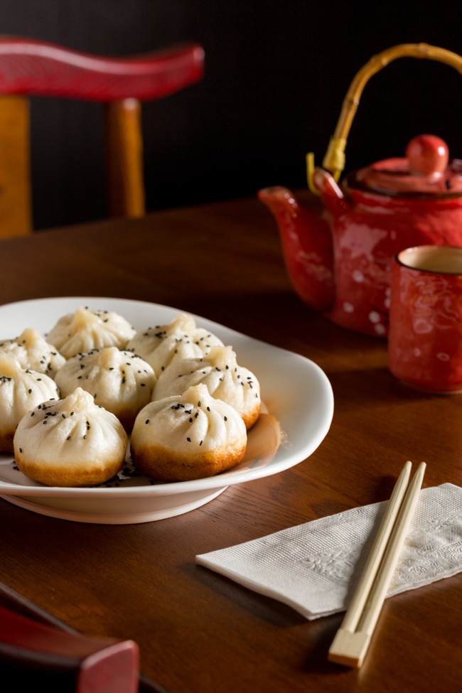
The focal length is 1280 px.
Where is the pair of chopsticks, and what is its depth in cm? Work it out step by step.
Position in the image: (377, 572)
Endpoints: (344, 663), (422, 463)
Apparent span = sqrt((422 - 344)^2 + (663 - 463)^2) = 215 px
Physical span: about 10.0 cm
Distance from the camera = focal length * physical span / apparent span = 1280 * 10.0 / 215 = 59.5 cm
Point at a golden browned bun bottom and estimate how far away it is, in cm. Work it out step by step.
Position in the image: (183, 465)
Endpoints: (134, 463), (241, 459)
Apparent span = sqrt((241 - 134)^2 + (463 - 459)^2) = 107 px
Physical span: about 5.5 cm
Distance from the camera = focal length * physical span / apparent span = 1280 * 5.5 / 107 = 65.8 cm
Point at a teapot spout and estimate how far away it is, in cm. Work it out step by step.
Position in the image: (304, 246)
Endpoints: (278, 185), (328, 308)
Apparent span = sqrt((328 - 278)^2 + (308 - 185)^2) = 133 px
Physical span: about 9.2 cm
Distance from the camera = focal length * physical span / apparent span = 1280 * 9.2 / 133 = 88.5 cm
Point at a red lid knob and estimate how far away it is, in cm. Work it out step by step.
Position in the image: (427, 156)
Endpoints: (407, 145), (446, 165)
Apparent span = sqrt((446 - 407)^2 + (165 - 145)^2) = 44 px
Physical span: about 2.9 cm
Distance from the camera = focal length * physical span / apparent span = 1280 * 2.9 / 44 = 84.4 cm
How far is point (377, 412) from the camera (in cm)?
75.8
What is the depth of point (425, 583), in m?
0.604
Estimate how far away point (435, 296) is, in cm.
76.8
